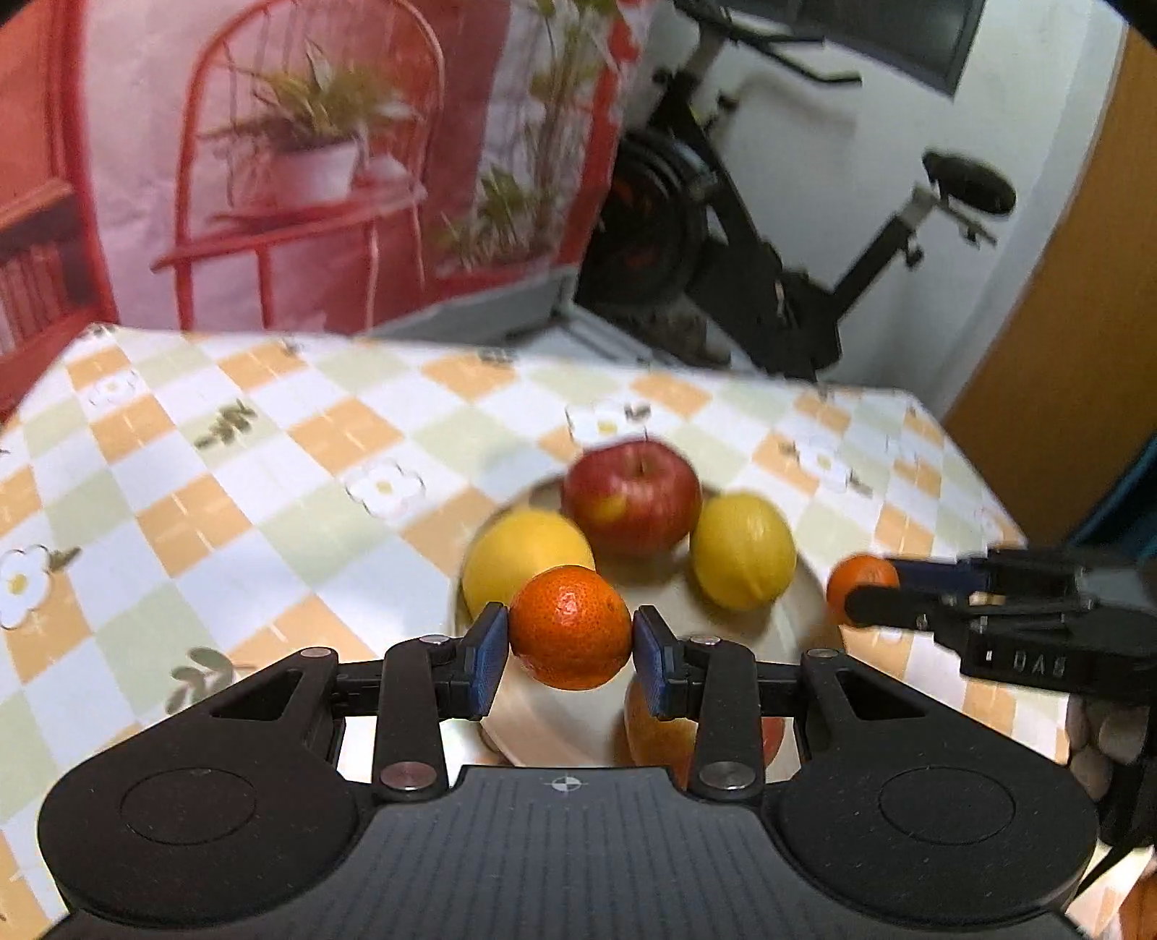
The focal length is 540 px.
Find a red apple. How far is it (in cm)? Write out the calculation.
Location: (633, 497)
Edges: (618, 443), (646, 554)
Apparent size = sqrt((646 - 618)^2 + (554 - 443)^2) = 114 px
Real size ≈ 5.5 cm
Distance = focal length * real size / apparent size = 540 * 5.5 / 114 = 26.1 cm
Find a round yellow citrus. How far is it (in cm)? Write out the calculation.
Location: (741, 540)
Edges: (725, 494), (758, 606)
Apparent size = sqrt((758 - 725)^2 + (606 - 494)^2) = 117 px
Real size ≈ 5.8 cm
Distance = focal length * real size / apparent size = 540 * 5.8 / 117 = 26.8 cm
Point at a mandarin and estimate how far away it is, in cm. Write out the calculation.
Location: (568, 618)
Edges: (525, 585), (615, 674)
Apparent size = sqrt((615 - 525)^2 + (674 - 585)^2) = 127 px
Real size ≈ 3.5 cm
Distance = focal length * real size / apparent size = 540 * 3.5 / 127 = 14.9 cm
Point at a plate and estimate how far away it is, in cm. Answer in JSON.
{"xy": [540, 726], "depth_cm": 21.2}
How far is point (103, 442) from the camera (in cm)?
25.7
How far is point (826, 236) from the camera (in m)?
1.162
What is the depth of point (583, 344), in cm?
136.1
